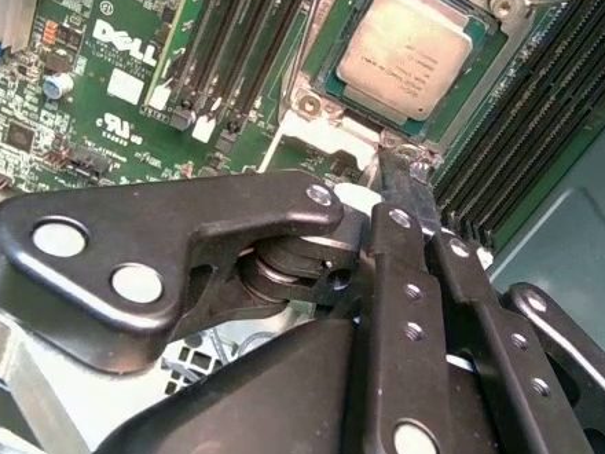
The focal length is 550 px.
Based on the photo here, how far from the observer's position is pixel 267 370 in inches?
2.79

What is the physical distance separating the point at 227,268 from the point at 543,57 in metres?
0.17

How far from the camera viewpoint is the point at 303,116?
223mm

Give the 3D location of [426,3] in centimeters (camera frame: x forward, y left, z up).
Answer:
(19.5, -4.6, 8.2)

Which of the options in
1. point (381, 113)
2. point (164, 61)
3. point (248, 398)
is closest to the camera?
point (248, 398)

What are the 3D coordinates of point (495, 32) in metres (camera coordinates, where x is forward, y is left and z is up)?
(0.203, -0.075, 0.075)

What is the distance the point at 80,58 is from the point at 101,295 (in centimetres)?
19.1

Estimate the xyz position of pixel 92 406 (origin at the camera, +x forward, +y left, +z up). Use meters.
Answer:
(0.067, 0.025, -0.021)

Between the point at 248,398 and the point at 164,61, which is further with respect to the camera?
the point at 164,61

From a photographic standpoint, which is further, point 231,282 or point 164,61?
point 164,61

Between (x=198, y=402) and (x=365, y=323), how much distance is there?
2.9 centimetres

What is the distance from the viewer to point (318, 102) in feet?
0.72

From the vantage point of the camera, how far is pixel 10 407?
8.2cm

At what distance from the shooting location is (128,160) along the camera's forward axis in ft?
0.83

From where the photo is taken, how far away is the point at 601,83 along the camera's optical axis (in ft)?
0.68

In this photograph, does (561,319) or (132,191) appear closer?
(132,191)

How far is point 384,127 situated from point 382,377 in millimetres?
170

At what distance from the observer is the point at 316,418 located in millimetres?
67

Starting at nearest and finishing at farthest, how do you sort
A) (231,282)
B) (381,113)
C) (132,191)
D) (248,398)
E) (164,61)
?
(248,398) → (132,191) → (231,282) → (164,61) → (381,113)

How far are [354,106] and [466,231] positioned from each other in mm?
76

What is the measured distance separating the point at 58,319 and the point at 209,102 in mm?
168

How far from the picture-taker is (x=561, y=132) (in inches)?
8.61

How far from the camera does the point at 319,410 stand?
69 millimetres
